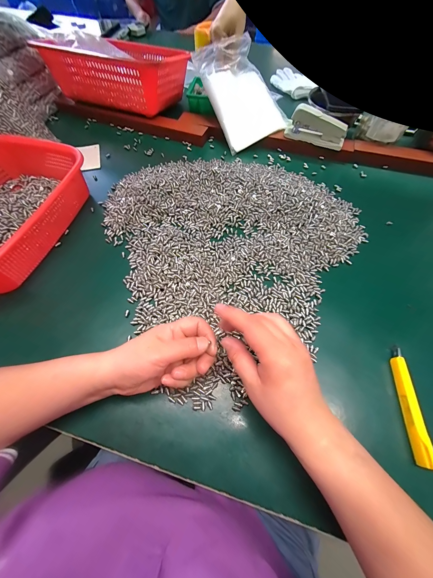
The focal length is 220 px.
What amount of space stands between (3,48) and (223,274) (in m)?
0.646

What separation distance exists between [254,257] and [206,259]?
0.268 feet

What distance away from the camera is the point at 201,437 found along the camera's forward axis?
9.77 inches

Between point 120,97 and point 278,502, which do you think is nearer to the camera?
point 278,502

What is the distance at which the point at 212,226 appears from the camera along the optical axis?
0.393 m

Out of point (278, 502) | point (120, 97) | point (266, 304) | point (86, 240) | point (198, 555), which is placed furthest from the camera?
point (120, 97)

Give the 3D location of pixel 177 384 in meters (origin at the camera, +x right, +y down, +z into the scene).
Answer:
(-0.041, 0.100, 0.227)

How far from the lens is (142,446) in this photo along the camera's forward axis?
0.806 feet

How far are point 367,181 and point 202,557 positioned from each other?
0.634m

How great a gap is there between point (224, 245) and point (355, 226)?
9.64 inches

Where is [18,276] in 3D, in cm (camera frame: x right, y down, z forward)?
(-29.4, -1.8, 32.3)

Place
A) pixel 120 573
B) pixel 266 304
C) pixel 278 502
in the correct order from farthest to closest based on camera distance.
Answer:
1. pixel 266 304
2. pixel 278 502
3. pixel 120 573

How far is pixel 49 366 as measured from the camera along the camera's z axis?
22.6 centimetres

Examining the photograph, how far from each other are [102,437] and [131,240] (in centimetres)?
28.6

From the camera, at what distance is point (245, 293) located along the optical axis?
0.331 m

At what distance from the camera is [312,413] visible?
0.601 ft

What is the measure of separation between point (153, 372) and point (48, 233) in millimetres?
301

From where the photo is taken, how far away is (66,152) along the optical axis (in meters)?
0.388

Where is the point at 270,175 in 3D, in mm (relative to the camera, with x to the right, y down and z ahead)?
(110, -231, 444)

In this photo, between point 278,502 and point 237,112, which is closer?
point 278,502

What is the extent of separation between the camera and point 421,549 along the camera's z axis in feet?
0.517

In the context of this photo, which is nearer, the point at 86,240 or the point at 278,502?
the point at 278,502

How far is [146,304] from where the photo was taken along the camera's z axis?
322mm
